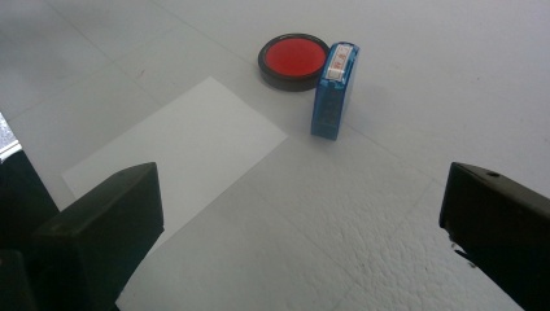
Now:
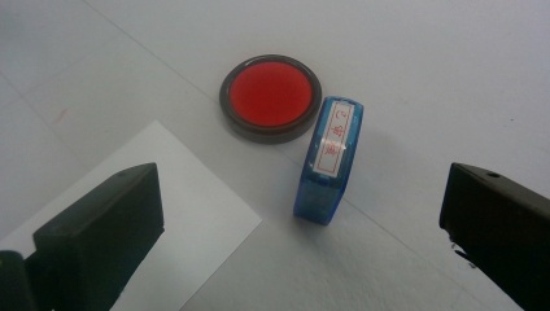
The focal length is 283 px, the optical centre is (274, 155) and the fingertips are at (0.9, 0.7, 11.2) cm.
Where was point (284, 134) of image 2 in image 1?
[305, 82]
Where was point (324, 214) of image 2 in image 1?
[333, 126]
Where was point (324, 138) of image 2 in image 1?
[333, 60]
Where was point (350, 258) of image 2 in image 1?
[352, 160]
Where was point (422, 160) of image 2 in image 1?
[407, 103]
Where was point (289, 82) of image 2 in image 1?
[308, 50]
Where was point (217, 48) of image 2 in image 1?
[254, 31]
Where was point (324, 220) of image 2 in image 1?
[333, 133]
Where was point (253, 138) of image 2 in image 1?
[282, 86]
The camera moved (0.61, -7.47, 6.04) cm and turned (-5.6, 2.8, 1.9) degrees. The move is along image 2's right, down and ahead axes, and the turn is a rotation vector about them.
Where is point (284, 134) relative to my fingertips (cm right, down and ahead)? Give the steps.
Match in image 1: (305, 82)
Lens distortion: small
Corrected for the turn = (305, 82) rotated by (5.6, -2.8, -1.9) degrees = (289, 51)
Shift in y = 51 - 134 = -83 px
Pixels from centre = 51 - 155 = -104 px
Depth = (focal length × move down - pixels from centre × move ahead) / shift = (283 × (-7.47) - (-104) × 6.04) / (-83) = (-2114.01 - (-628.16)) / (-83) = -1485.85 / (-83) = 17.9 cm
Right of the camera = (x - centre x) × depth / focal length = (284 - 274) × 17.9 / 283 = 0.6 cm
Down from the camera = (y - centre y) × depth / focal length = (134 - 155) × 17.9 / 283 = -1.3 cm
Offset = (right, down, depth) - fingertips = (0.6, -1.3, 17.9) - (0.9, 0.7, 11.2) = (-0.3, -2.0, 6.7) cm
Between the fingers? no
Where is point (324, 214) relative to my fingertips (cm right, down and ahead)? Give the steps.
Match in image 1: (333, 126)
Lens distortion: small
Corrected for the turn = (333, 126) rotated by (5.6, -2.8, -1.9) degrees = (318, 96)
Shift in y = 96 - 214 = -118 px
Pixels from centre = 96 - 155 = -59 px
Depth = (focal length × move down - pixels from centre × move ahead) / shift = (283 × (-7.47) - (-59) × 6.04) / (-118) = (-2114.01 - (-356.36)) / (-118) = -1757.65 / (-118) = 14.9 cm
Right of the camera = (x - centre x) × depth / focal length = (324 - 274) × 14.9 / 283 = 2.6 cm
Down from the camera = (y - centre y) × depth / focal length = (214 - 155) × 14.9 / 283 = 3.1 cm
Offset = (right, down, depth) - fingertips = (2.6, 3.1, 14.9) - (0.9, 0.7, 11.2) = (1.7, 2.4, 3.7) cm
Between the fingers? no
